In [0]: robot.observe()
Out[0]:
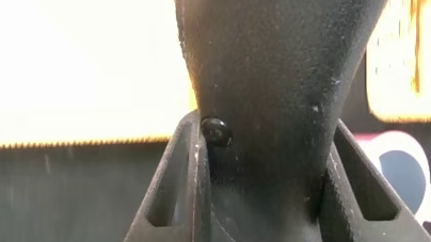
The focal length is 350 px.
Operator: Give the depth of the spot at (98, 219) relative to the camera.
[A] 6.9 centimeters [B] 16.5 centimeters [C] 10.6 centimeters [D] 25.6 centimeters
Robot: D
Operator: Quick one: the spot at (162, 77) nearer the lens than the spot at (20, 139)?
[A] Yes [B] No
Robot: B
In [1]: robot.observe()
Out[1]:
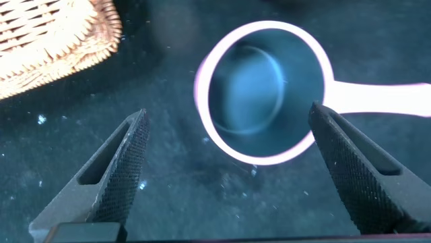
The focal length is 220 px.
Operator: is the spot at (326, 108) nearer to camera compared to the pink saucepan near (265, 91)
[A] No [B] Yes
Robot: B
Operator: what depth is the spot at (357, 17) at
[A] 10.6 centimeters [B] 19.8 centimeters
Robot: B
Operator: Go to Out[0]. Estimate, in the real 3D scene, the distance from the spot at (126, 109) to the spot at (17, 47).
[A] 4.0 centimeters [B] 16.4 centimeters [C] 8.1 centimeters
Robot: C
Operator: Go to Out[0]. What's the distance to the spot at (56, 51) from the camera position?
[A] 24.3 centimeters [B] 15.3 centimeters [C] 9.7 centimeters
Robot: A
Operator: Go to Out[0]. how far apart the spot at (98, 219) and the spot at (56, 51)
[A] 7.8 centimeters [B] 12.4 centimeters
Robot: B
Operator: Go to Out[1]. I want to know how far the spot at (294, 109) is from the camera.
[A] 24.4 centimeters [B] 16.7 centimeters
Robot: B
